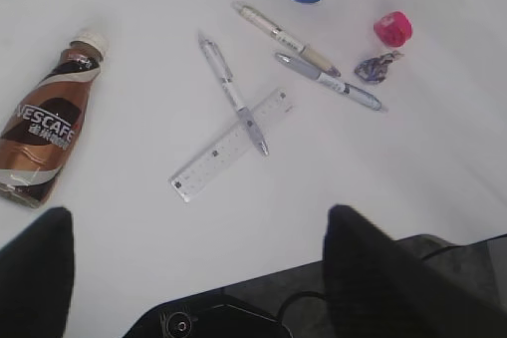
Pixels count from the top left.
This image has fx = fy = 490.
Question: Starting from the centre of the picture, which direction leads away from the bottle @ (23, 168), left or right?
Answer: Right

Question: Stitching this image onto the left end of a panorama, would the bottle @ (23, 168) sit nearer the stitch line than the far edge?
Answer: No

